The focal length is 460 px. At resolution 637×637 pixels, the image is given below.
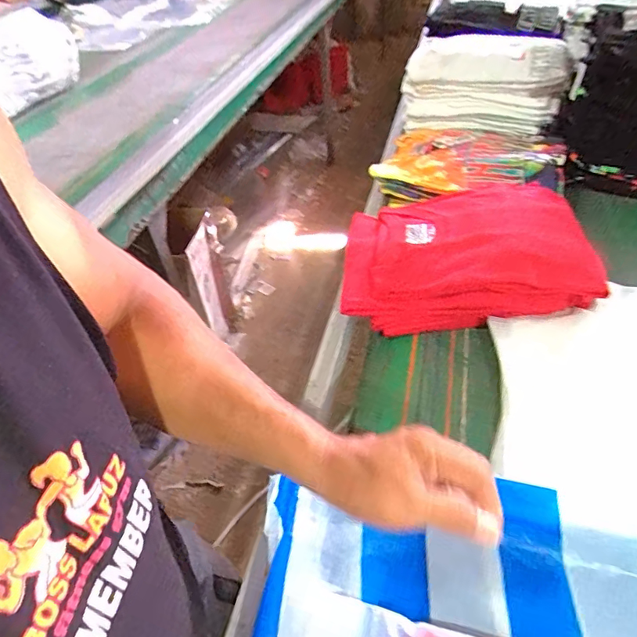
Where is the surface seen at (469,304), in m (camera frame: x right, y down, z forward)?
(0.187, -0.017, 0.571)

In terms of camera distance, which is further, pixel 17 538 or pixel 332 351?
pixel 332 351

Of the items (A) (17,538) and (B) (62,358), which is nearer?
(A) (17,538)

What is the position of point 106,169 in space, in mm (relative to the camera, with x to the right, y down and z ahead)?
(-512, -360, 1109)

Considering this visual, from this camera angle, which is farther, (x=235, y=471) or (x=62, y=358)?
(x=235, y=471)

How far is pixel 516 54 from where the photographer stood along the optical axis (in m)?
0.889

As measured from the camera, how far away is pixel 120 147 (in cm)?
110.4

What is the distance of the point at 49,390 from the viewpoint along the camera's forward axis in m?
0.192

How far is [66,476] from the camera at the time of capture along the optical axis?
191mm

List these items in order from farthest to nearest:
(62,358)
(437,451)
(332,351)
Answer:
(332,351)
(437,451)
(62,358)

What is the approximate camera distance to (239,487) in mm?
1399

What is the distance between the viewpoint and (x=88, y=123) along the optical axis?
1144 mm

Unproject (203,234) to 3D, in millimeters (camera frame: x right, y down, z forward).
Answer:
(-380, -278, 1519)

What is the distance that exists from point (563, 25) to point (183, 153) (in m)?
1.022

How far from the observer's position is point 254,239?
2.256 m

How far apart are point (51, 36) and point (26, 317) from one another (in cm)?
149.1

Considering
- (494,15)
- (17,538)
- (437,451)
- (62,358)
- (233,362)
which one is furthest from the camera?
(494,15)

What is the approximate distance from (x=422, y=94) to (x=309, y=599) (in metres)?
0.884

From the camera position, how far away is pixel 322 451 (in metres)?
0.337

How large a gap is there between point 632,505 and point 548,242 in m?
0.323

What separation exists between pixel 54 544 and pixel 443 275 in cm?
49.7

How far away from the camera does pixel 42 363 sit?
19.1 cm

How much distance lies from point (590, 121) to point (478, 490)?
72.0 cm
